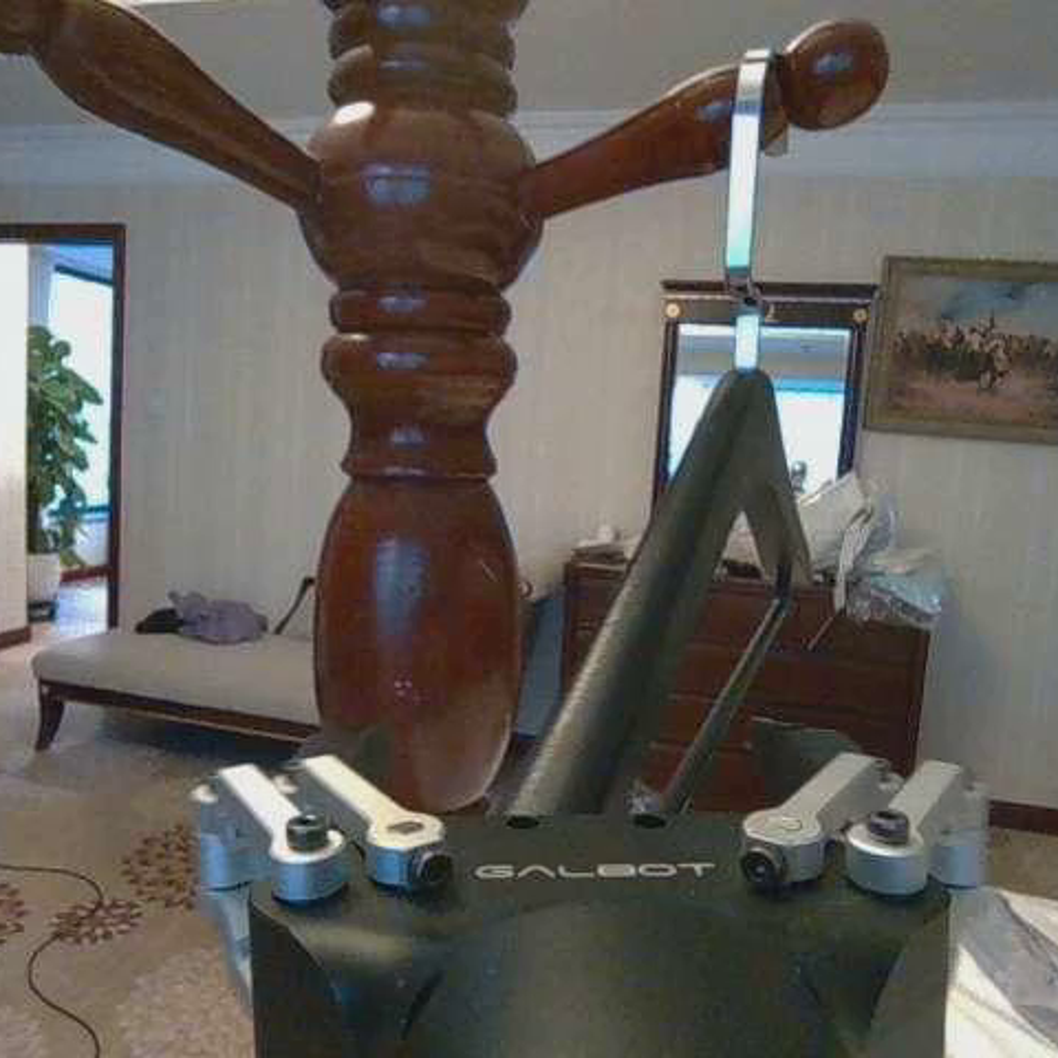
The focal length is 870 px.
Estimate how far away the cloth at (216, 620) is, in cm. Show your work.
True size ≈ 33.6 cm
Edges: (180, 613), (264, 631)
Size in pixels = √((264 − 180)² + (631 − 613)²) = 86 px
Distance from the camera = focal length × true size / size in pixels = 870 × 33.6 / 86 = 339.9 cm
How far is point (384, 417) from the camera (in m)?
0.302
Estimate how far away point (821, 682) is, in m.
2.769
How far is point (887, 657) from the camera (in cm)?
271.3
